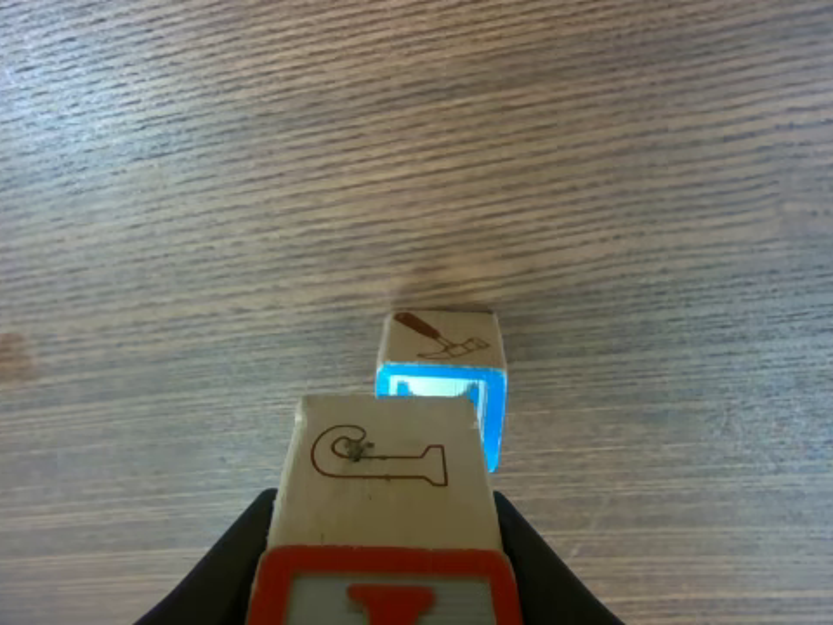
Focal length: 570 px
Would the pale wooden red-bordered cube near <384, 466> need a longer hook than the blue-faced wooden cube near <445, 379> to pull it in to the camera?
(1) no
(2) yes
=> 1
If someone wrongly assumed the pale wooden red-bordered cube near <384, 466> and the blue-faced wooden cube near <445, 379> were equally far from the camera, would they overestimate or underestimate how big the pale wooden red-bordered cube near <384, 466> is compared with the blue-faced wooden cube near <445, 379>?
(1) overestimate
(2) underestimate
=> 1
